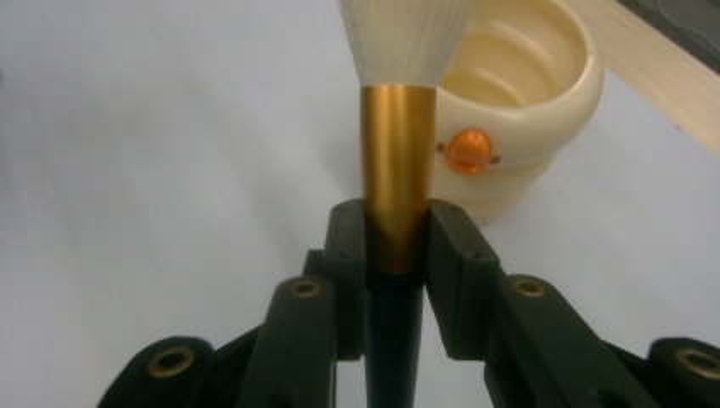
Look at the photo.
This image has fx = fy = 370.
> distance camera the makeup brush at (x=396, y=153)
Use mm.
76 millimetres
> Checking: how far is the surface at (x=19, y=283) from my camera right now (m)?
0.21 metres
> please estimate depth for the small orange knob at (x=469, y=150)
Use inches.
6 inches
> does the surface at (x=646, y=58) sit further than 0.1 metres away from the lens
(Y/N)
Y
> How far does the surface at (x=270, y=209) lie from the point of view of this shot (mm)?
232 millimetres
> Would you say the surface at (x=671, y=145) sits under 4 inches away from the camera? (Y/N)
N
